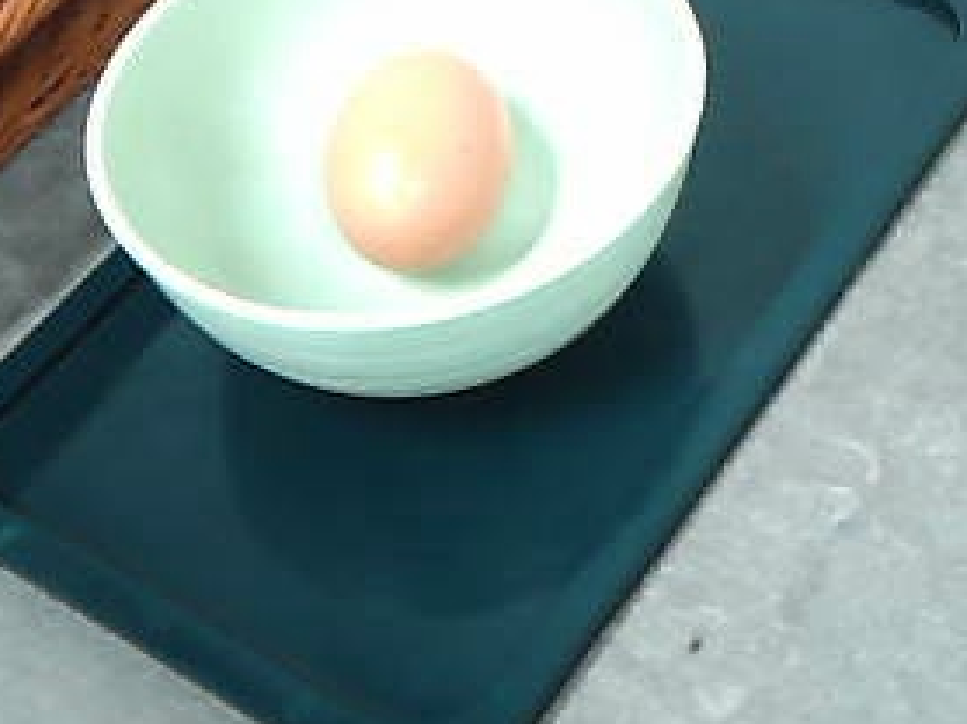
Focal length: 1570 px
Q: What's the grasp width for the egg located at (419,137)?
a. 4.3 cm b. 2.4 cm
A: a
